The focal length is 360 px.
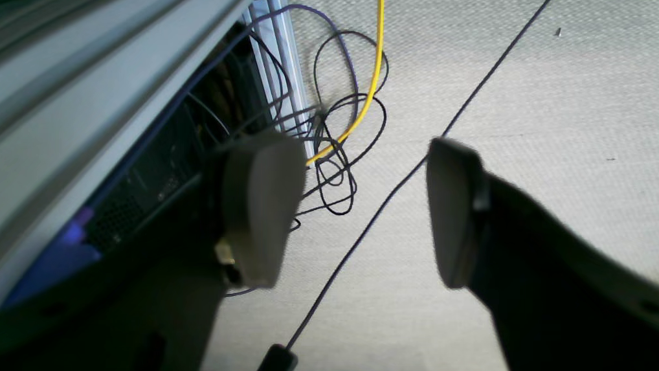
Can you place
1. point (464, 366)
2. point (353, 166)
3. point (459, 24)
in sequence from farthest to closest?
point (464, 366), point (353, 166), point (459, 24)

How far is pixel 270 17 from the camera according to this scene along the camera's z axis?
42.8cm

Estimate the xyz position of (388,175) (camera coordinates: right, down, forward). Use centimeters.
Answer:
(10.0, -1.7, 59.4)

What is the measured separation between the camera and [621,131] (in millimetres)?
512

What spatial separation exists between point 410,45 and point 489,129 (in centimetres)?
17.8

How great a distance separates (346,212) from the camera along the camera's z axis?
646 mm

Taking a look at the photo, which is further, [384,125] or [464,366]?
[464,366]

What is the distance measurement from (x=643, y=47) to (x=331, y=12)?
1.372ft

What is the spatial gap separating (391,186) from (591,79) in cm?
33.1

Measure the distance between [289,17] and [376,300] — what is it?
2.093 ft

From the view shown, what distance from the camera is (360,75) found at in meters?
0.492

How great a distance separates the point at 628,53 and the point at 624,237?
1.294 ft

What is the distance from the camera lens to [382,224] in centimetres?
67.2

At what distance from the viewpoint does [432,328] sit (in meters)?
0.909

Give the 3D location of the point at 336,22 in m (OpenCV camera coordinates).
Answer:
(0.010, -0.208, 0.449)

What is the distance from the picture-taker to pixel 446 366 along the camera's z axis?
3.416ft

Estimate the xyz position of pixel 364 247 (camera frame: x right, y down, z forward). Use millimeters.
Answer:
(72, 126, 716)

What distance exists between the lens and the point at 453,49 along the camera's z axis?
1.511 feet

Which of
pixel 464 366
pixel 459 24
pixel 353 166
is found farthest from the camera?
pixel 464 366

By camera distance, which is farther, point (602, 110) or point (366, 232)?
point (366, 232)

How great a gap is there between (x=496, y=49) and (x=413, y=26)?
0.119 meters

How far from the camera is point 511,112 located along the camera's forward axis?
1.644ft
